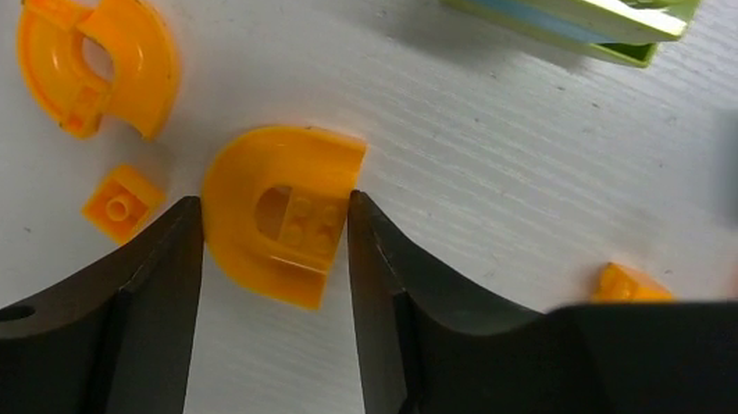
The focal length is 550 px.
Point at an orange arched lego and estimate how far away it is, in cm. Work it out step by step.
Location: (280, 184)
Opposite edges: (248, 288), (296, 128)
Span in the image = sqrt((296 - 248)^2 + (288 - 128)^2) = 167 px
True span: about 4.6 cm
Depth = focal length * true span / span in the image = 550 * 4.6 / 167 = 15.1 cm
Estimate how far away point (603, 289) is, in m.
0.15
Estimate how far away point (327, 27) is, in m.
0.15
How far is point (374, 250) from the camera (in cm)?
10.2
